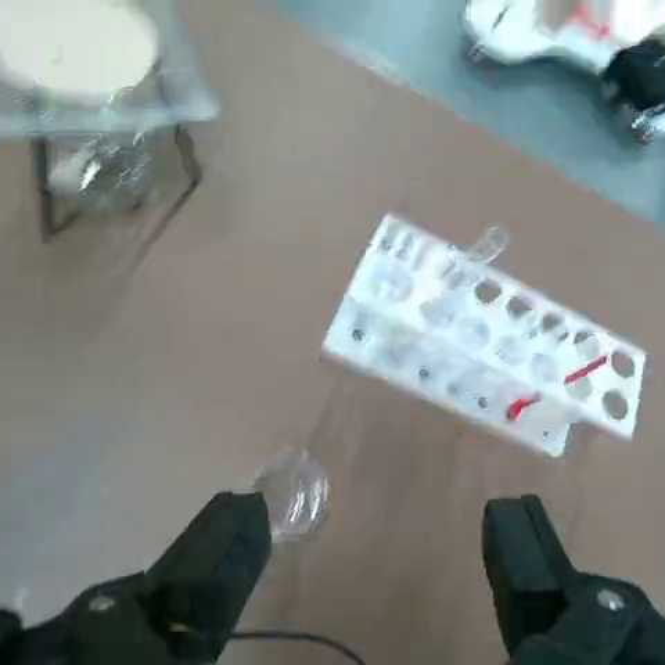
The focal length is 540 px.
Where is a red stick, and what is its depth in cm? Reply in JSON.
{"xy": [593, 366], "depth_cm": 33.6}
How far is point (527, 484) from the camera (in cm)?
44.2
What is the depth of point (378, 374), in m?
0.429
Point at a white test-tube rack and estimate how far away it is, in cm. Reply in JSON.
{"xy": [498, 366], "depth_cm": 35.8}
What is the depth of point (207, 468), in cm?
36.3
